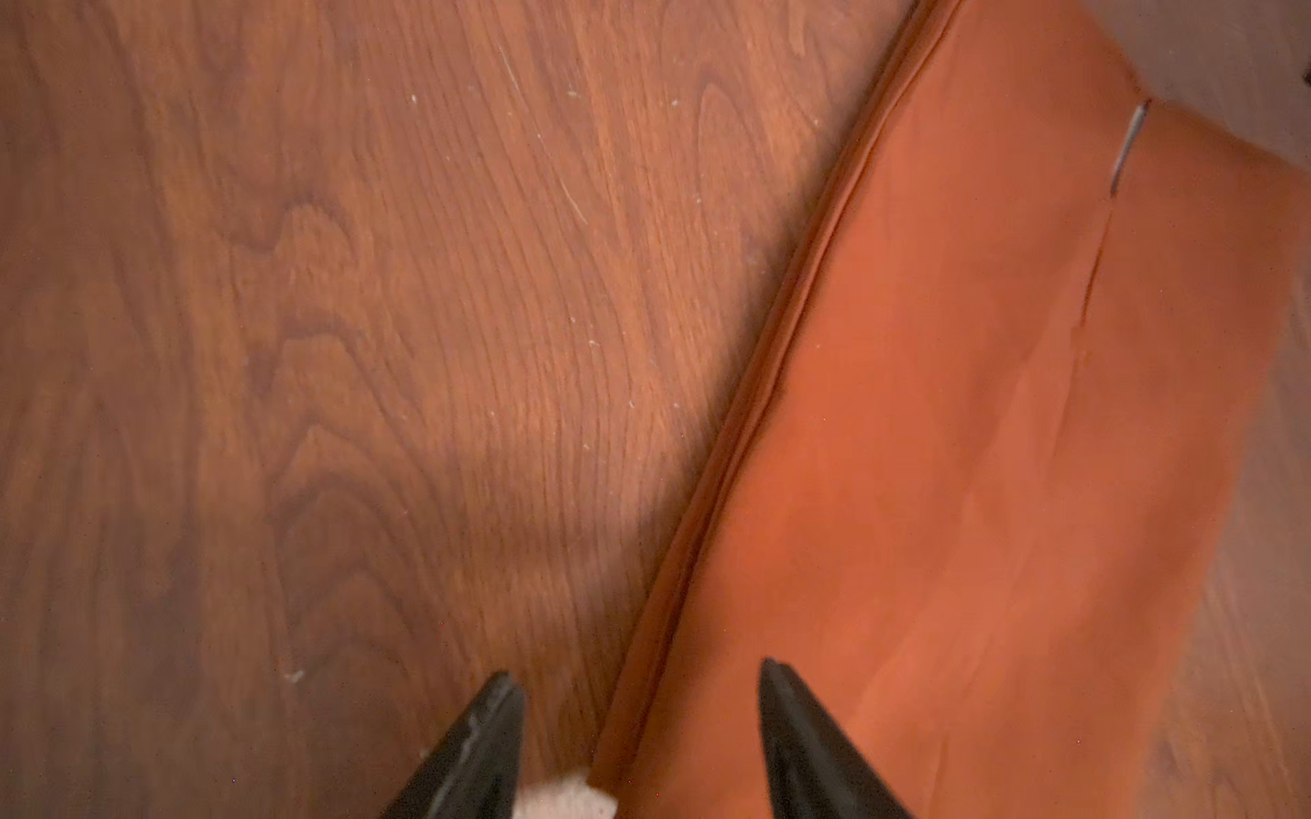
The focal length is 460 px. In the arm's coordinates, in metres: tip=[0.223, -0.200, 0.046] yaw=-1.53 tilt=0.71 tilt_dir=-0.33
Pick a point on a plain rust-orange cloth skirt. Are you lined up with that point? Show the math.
Plain rust-orange cloth skirt: at (949, 533)
Where the gripper would land if lowered straight down: (609, 636)
Offset right in the image ≈ 0.112 m
Offset up in the image ≈ 0.025 m
Image right, in the arm's axes = (cos(yaw), sin(yaw)) = (cos(-1.53), sin(-1.53)) = (0.041, -0.999)
Image up, in the arm's axes = (-sin(yaw), cos(yaw)) = (0.999, 0.041)
Move = offset right * image right + offset up * image up = 0.112 * (0.041, -0.999) + 0.025 * (0.999, 0.041) = (0.030, -0.111) m
New position = tip + move = (0.223, -0.200) + (0.030, -0.111) = (0.253, -0.311) m
Distance to move = sqrt(0.030^2 + (-0.111)^2) = 0.115 m
Lined up (within 0.02 m)? 0.115 >= 0.02, so no
